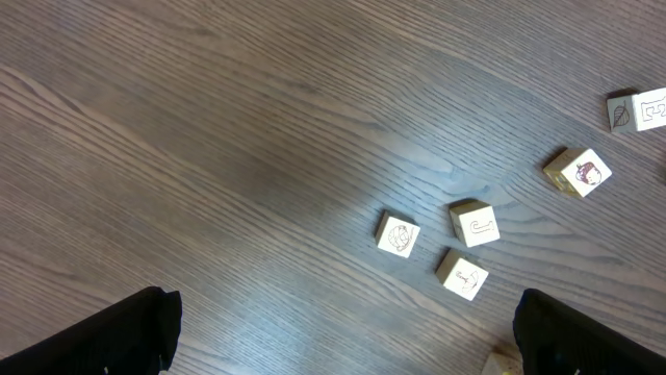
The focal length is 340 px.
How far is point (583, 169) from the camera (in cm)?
27.9
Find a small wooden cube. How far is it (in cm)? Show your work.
Pixel: (472, 215)
Edges: (469, 204), (480, 244)
Apparent size = sqrt((480 - 469)^2 + (244 - 204)^2) = 41 px
Real size ≈ 3.6 cm
Depth = focal length * real size / apparent size = 340 * 3.6 / 41 = 29.9 cm
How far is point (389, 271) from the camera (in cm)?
33.0
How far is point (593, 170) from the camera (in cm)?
27.9
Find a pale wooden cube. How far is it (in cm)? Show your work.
Pixel: (637, 110)
Edges: (635, 95), (642, 130)
Apparent size = sqrt((642 - 635)^2 + (130 - 95)^2) = 36 px
Real size ≈ 3.0 cm
Depth = focal length * real size / apparent size = 340 * 3.0 / 36 = 28.3 cm
